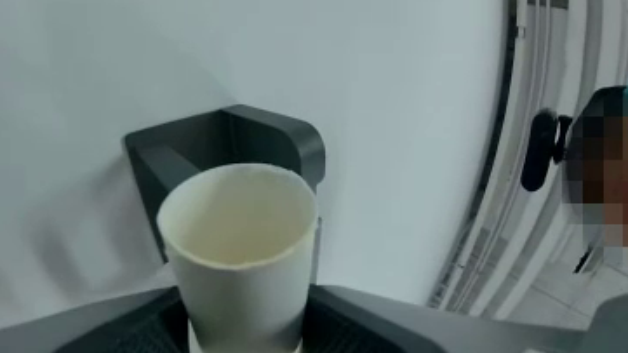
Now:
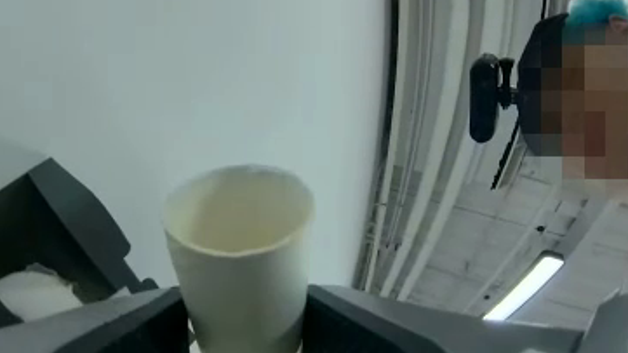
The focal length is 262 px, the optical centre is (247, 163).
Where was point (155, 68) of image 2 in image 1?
[325, 47]
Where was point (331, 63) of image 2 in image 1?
[448, 98]
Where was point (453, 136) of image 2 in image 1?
[546, 210]
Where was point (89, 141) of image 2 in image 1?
[265, 87]
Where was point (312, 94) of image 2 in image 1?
[428, 122]
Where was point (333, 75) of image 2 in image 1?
[447, 111]
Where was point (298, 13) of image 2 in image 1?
[431, 40]
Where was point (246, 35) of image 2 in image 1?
[391, 45]
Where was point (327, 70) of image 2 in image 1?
[444, 104]
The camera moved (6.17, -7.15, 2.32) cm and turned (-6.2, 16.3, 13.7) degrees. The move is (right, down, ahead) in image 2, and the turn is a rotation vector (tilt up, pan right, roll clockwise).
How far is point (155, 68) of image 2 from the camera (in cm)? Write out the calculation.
In image 1: (325, 47)
Lens distortion: too large to triangulate
Depth ≈ 23.4 cm
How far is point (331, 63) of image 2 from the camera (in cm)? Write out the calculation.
In image 1: (448, 98)
Lens distortion: too large to triangulate
Depth ≈ 60.9 cm
